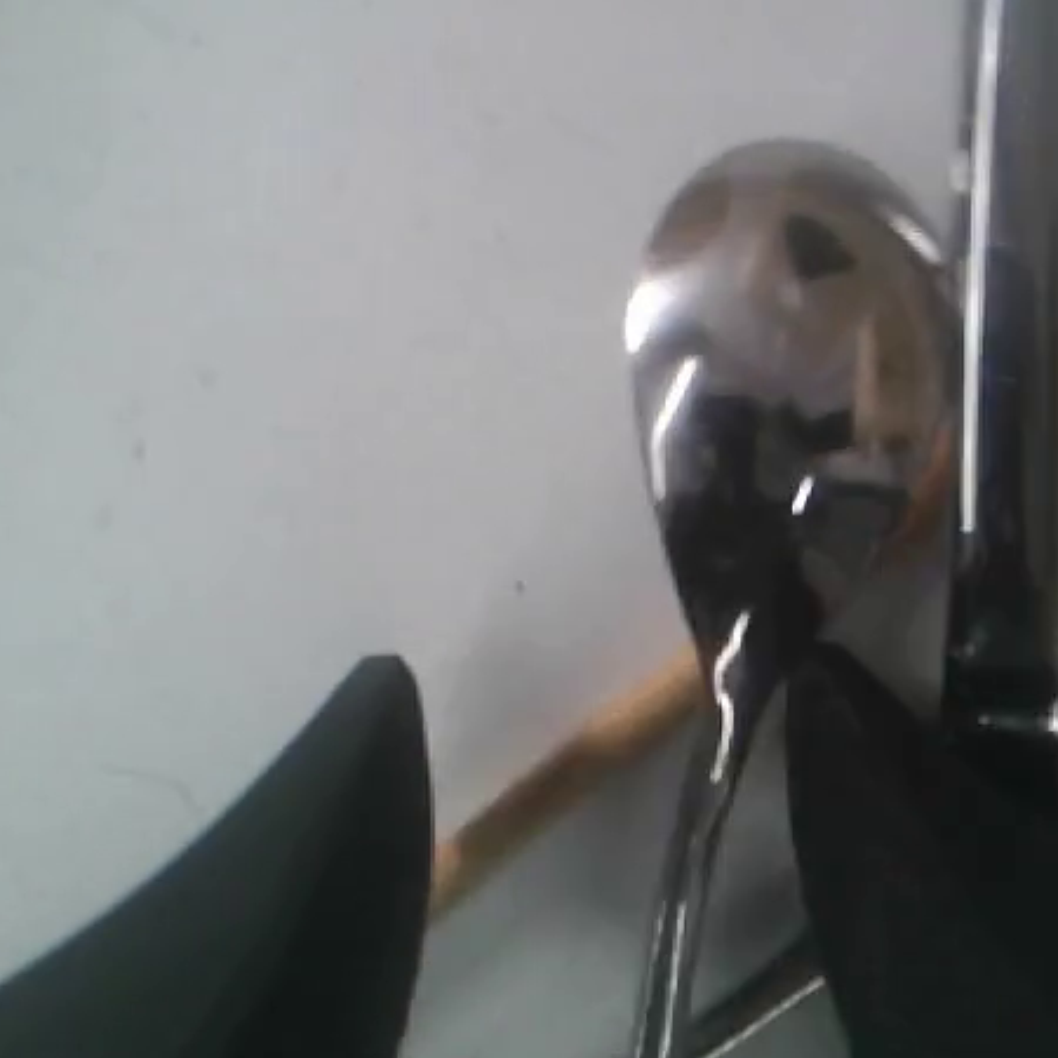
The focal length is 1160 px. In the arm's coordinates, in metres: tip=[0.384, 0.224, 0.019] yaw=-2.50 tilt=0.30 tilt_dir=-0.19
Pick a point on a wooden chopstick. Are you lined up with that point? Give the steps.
Wooden chopstick: at (584, 767)
Where the gripper would land: (591, 766)
Gap right in the picture ≈ -0.001 m
Gap up in the picture ≈ 0.001 m
Picture right, in the arm's axes = (cos(yaw), sin(yaw)) = (cos(-2.50), sin(-2.50)) = (-0.801, -0.598)
Picture up, in the arm's axes = (-sin(yaw), cos(yaw)) = (0.598, -0.801)
Move = gap right × picture right + gap up × picture up = -0.001 × (-0.801, -0.598) + 0.001 × (0.598, -0.801) = (0.001, 0.000) m
Goal = tip + move = (0.384, 0.224) + (0.001, 0.000) = (0.385, 0.224) m
Distance to move = √(0.001² + 0.000²) = 0.001 m
Lined up (within 0.02 m)? 0.001 < 0.02, so yes
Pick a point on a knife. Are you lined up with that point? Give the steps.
Knife: at (1007, 332)
Where the gripper would land: (591, 766)
Gap right in the picture ≈ 0.039 m
Gap up in the picture ≈ 0.049 m
Picture right, in the arm's axes = (cos(yaw), sin(yaw)) = (cos(-2.50), sin(-2.50)) = (-0.801, -0.598)
Picture up, in the arm's axes = (-sin(yaw), cos(yaw)) = (0.598, -0.801)
Move = gap right × picture right + gap up × picture up = 0.039 × (-0.801, -0.598) + 0.049 × (0.598, -0.801) = (-0.002, -0.063) m
Goal = tip + move = (0.384, 0.224) + (-0.002, -0.063) = (0.382, 0.161) m
Distance to move = √((-0.002)² + (-0.063)²) = 0.063 m
Lined up (within 0.02 m)? 0.063 ≥ 0.02, so no
